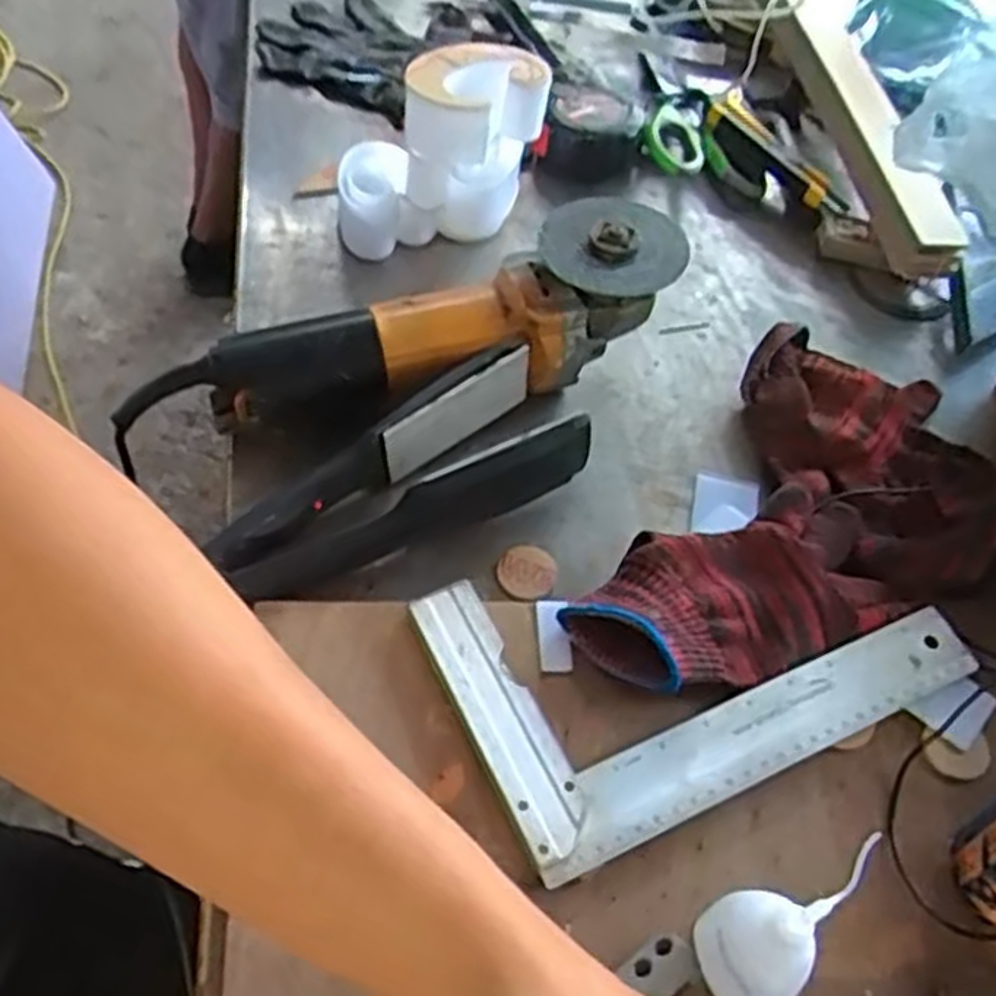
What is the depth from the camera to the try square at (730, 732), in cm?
49.7
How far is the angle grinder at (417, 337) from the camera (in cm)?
58.1
